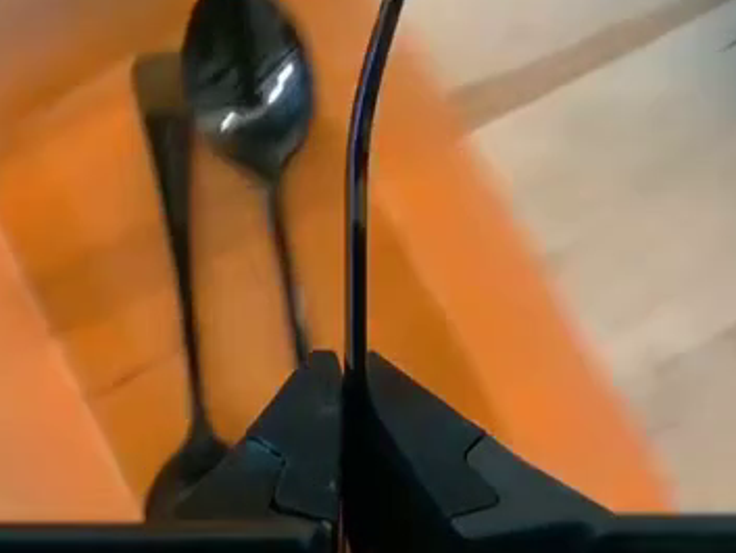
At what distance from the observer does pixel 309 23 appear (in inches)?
8.37

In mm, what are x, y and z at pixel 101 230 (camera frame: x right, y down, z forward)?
(-84, -14, 203)

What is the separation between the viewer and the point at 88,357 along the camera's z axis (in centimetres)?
19.9

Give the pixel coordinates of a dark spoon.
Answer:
[359, 161]

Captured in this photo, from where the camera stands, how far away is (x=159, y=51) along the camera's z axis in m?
0.209

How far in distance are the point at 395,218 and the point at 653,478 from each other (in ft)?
0.356

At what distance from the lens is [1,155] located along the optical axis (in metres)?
0.202

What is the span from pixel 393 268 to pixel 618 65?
3.78 inches

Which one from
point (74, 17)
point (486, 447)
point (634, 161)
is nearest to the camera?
point (486, 447)

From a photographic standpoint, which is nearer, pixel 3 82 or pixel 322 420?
pixel 322 420

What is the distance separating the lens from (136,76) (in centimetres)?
20.7

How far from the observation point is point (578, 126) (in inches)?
8.63

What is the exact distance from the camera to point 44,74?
0.669 feet

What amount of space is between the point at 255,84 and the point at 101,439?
0.116 meters

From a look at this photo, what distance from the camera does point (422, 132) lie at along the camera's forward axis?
215mm

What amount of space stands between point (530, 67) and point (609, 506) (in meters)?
0.135

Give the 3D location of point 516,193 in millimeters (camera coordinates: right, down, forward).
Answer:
(45, -26, 216)

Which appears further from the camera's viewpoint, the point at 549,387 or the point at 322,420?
the point at 549,387
